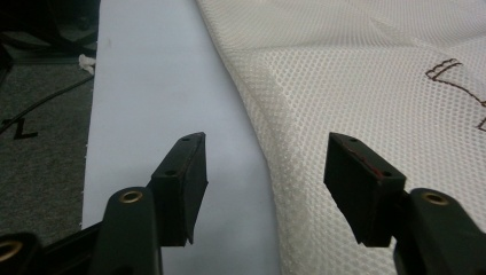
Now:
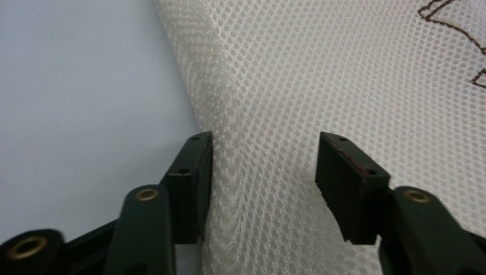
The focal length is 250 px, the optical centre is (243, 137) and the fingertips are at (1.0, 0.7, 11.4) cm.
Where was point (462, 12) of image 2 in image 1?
[461, 74]
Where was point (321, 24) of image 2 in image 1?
[352, 82]
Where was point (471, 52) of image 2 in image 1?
[473, 104]
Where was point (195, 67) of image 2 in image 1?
[259, 105]
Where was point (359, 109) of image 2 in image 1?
[388, 146]
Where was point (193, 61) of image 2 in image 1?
[257, 100]
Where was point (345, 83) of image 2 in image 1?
[375, 126]
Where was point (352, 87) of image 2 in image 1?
[380, 129]
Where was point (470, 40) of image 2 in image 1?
[471, 96]
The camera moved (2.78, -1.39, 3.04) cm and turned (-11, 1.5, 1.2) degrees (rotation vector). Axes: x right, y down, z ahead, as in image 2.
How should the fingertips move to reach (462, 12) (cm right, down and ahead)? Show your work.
In image 1: (461, 74)
Lens distortion: small
With the camera's turn undone = (461, 74) rotated by (11, -1.5, -1.2) degrees = (463, 17)
Disparity in y = 17 − 12 = 5 px, too small to triangulate
Depth ≈ 16.5 cm
Right of the camera ≈ 14.6 cm
Down from the camera ≈ -8.4 cm
From the fingertips = (right, down, depth) − fingertips = (14.6, -8.4, 16.5) − (1.0, 0.7, 11.4) = (13.6, -9.1, 5.1) cm
Is that point where the fingertips would close? no
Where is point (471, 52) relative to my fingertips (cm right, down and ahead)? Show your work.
In image 1: (473, 104)
Lens distortion: small
With the camera's turn undone = (473, 104) rotated by (11, -1.5, -1.2) degrees = (470, 50)
Disparity in y = 50 − 52 = -2 px, too small to triangulate
Depth ≈ 15.8 cm
Right of the camera ≈ 14.6 cm
Down from the camera ≈ -5.5 cm
From the fingertips = (right, down, depth) − fingertips = (14.6, -5.5, 15.8) − (1.0, 0.7, 11.4) = (13.6, -6.2, 4.4) cm
Is that point where the fingertips would close? no
